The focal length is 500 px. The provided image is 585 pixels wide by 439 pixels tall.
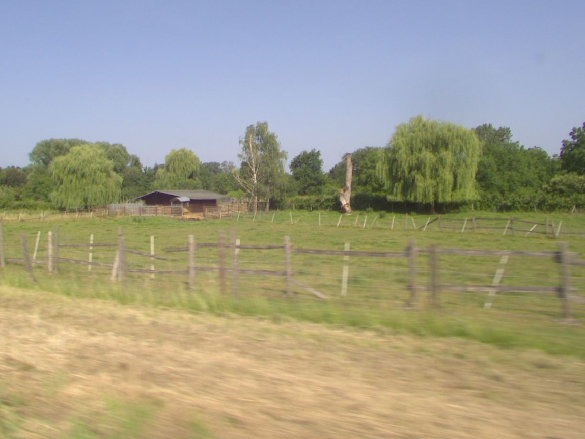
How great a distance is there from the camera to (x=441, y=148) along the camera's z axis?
217ft

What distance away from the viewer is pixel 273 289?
1379cm

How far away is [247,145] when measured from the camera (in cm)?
7889

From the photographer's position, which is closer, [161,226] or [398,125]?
[161,226]

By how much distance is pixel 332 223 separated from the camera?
55614mm

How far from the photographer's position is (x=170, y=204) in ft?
254

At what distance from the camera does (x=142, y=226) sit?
54.3m

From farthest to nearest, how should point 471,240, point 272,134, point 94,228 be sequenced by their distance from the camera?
point 272,134 > point 94,228 > point 471,240

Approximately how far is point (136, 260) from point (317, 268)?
25.1 ft

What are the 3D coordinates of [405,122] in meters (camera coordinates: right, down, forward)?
(15.50, -12.95, 72.30)

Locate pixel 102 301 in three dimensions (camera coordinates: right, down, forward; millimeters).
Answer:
(-3776, 1565, 9573)

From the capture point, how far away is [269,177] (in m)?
78.1

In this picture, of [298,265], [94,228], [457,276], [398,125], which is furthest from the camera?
[398,125]

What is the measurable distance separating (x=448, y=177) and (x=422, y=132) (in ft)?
24.4

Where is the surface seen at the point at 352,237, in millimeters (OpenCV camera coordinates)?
(4534, 1363, 40455)

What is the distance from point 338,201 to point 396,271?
60061 millimetres

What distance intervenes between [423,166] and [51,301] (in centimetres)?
6067

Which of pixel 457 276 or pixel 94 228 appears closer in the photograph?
pixel 457 276

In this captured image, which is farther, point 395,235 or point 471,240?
point 395,235

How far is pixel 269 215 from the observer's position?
70707mm

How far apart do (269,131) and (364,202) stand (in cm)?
1840

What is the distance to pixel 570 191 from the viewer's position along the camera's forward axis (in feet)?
238

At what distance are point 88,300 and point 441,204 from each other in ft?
225
